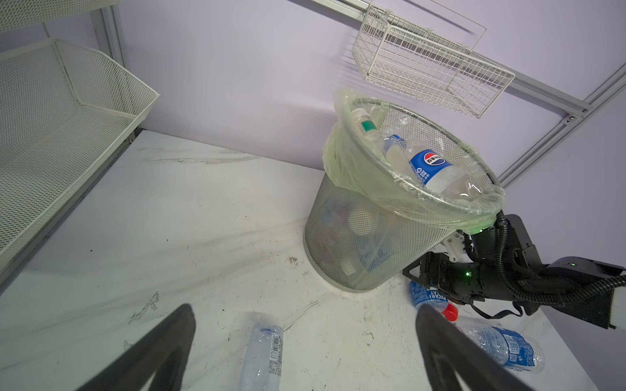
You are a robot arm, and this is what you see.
**Find the depth of the spot at pixel (394, 115).**
44.6 cm.

**How far does the spot at pixel (545, 358) lie from the point of view of this shot?**
50.2 cm.

**Measure the spot at pixel (394, 115) to the spot at pixel (354, 212), straight line.**
23.0 cm.

**How far apart, point to point, are the spot at pixel (526, 216) and the spot at pixel (256, 143)?**
90.4 cm.

**How far apart are the spot at pixel (79, 261) and the spot at pixel (545, 358) in real space, point to point?**
95.4 cm.

**From where the camera stands, is the spot at pixel (341, 324) or the spot at pixel (526, 216) closer?**
The spot at pixel (341, 324).

**The spot at pixel (256, 143) or the spot at pixel (354, 212), farther from camera?**
The spot at pixel (256, 143).

